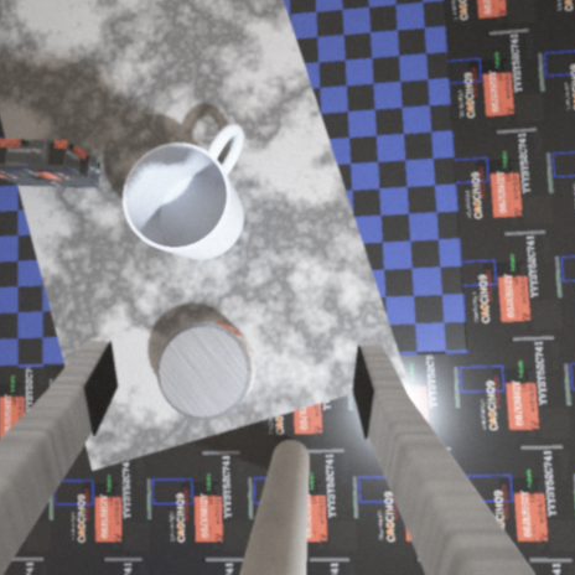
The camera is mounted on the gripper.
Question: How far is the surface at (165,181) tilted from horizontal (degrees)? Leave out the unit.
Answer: 88

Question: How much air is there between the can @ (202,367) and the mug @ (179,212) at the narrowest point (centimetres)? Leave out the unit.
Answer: 5.8

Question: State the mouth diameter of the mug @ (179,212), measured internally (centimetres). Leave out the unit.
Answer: 8.2

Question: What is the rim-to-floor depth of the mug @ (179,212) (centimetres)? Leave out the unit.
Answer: 7.7

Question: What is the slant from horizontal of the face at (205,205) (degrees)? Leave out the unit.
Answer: 0

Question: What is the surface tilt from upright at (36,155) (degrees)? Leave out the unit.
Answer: 90

